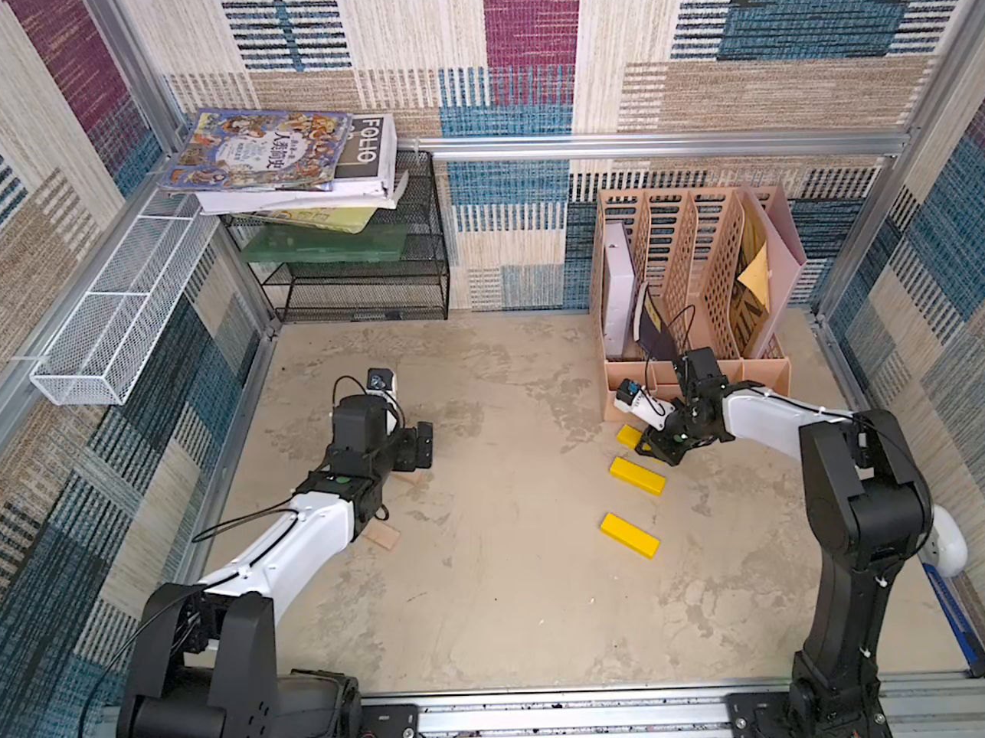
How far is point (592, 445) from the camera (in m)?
1.032
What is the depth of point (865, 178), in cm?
103.9
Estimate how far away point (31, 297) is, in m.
0.675
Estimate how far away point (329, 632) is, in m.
0.834
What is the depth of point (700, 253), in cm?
116.7
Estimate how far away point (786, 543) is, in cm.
90.8
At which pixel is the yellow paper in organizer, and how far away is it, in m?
(755, 275), 0.923 m
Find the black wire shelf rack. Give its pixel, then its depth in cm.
(416, 286), 121.2 cm
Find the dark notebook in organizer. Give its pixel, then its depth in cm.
(657, 336), 109.9 cm
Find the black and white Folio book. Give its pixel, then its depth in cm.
(367, 176), 82.1 cm
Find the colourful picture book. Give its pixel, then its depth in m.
(220, 151), 0.829 m
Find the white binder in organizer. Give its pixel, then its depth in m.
(620, 269), 1.007 m
